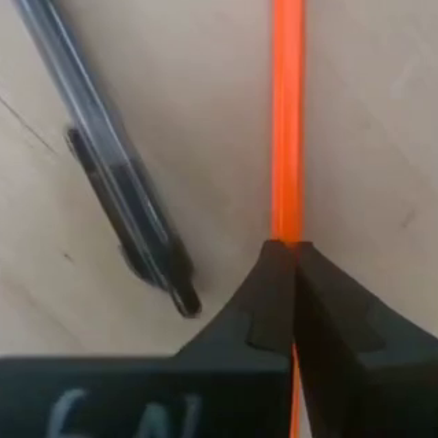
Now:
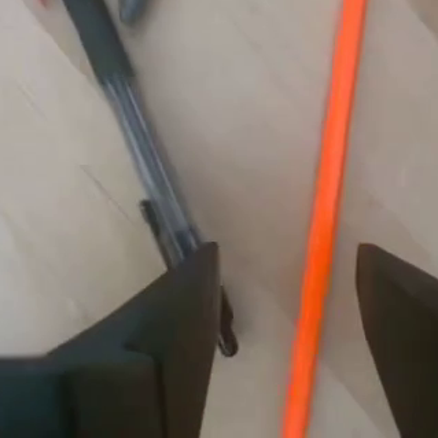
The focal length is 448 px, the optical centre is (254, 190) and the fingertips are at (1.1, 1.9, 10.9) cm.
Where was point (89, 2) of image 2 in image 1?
out of view
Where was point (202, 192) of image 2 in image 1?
[146, 112]
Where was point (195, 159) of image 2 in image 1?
[133, 67]
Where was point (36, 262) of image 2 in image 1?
out of view
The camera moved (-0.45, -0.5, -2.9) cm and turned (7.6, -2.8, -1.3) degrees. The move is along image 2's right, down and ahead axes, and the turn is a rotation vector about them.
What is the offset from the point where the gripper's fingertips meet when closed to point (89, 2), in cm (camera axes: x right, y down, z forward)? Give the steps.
Same point in image 1: out of view, so can't triangulate
Depth ≈ 13.2 cm
Right of the camera = (x - centre x) * depth / focal length = (89 - 254) * 13.2 / 448 = -4.9 cm
Down from the camera = (y - centre y) * depth / focal length = (2 - 190) * 13.2 / 448 = -5.5 cm
Offset = (right, down, depth) - fingertips = (-4.9, -5.5, 13.2) - (1.1, 1.9, 10.9) = (-6.0, -7.4, 2.3) cm
Would closing now pinch that exact spot? no
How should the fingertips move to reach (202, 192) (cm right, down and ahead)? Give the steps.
Same point in image 1: (146, 112)
Lens distortion: small
With the camera's turn undone = (146, 112) rotated by (-7.6, 2.8, 1.3) degrees = (171, 171)
Parallax in x = 171 - 202 = -31 px
Pixels from centre = 171 - 254 = -83 px
Depth = (focal length * move right - pixels from centre * move ahead) / parallax = (448 * (-0.45) - (-83) * (-2.9)) / (-31) = (-201.6 - 240.7) / (-31) = -442.3 / (-31) = 14.3 cm
Right of the camera = (x - centre x) * depth / focal length = (202 - 254) * 14.3 / 448 = -1.7 cm
Down from the camera = (y - centre y) * depth / focal length = (192 - 190) * 14.3 / 448 = 0.1 cm
Offset = (right, down, depth) - fingertips = (-1.7, 0.1, 14.3) - (1.1, 1.9, 10.9) = (-2.8, -1.8, 3.4) cm
Would closing now pinch that exact spot? no
